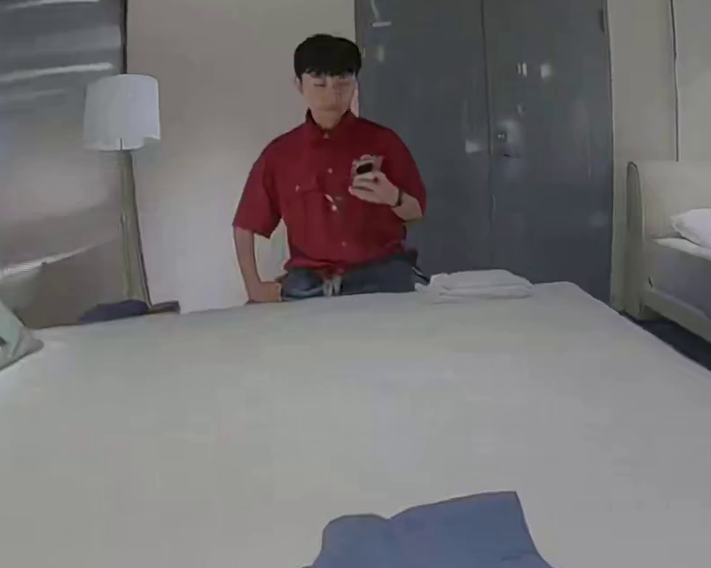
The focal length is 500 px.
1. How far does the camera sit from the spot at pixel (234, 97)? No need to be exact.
279 centimeters.
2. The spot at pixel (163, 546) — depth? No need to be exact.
38 centimeters.
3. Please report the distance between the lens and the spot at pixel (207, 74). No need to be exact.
278 centimeters.
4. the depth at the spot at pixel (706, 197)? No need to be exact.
239 centimeters.
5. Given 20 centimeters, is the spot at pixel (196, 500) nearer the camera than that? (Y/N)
N.
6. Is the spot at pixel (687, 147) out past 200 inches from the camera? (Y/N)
N.
